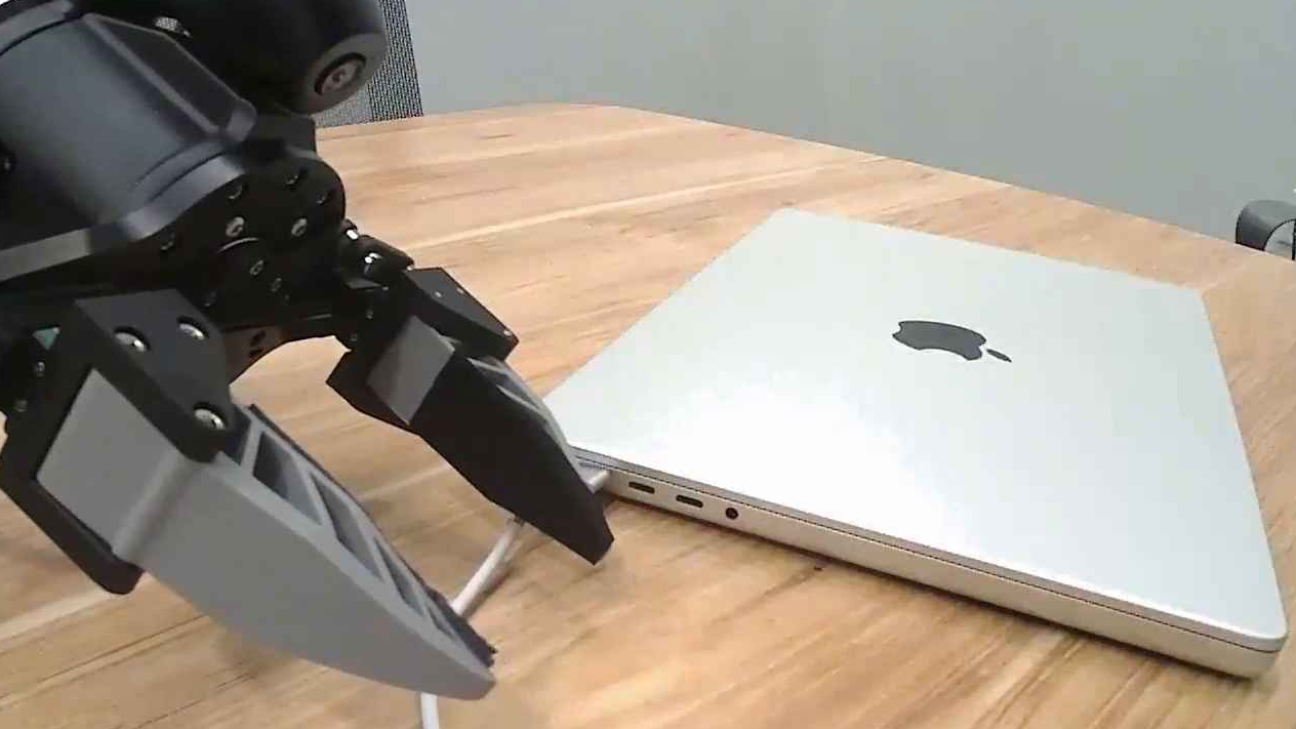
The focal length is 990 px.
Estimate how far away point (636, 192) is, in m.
0.632
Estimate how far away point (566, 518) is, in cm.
25.3
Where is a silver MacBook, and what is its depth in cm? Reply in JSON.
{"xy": [994, 426], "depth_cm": 32.2}
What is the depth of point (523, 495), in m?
0.258
